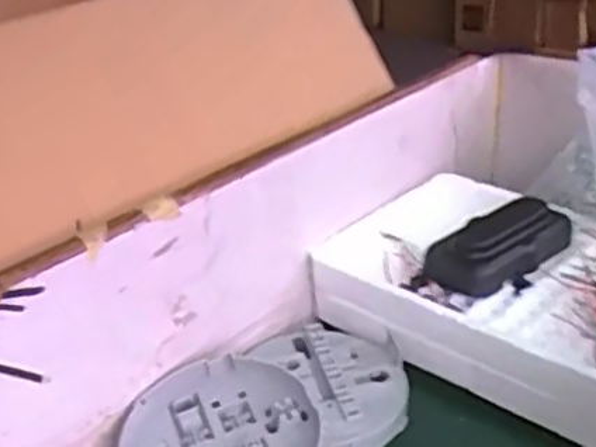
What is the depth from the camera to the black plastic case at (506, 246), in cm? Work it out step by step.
Edge pixels: (434, 281), (560, 212)
Actual size across the view ≈ 9.4 cm
Size in the image = √((560 - 434)² + (281 - 212)²) = 144 px
Focal length ≈ 810 px
Depth = focal length × actual size / size in the image = 810 × 9.4 / 144 = 52.9 cm
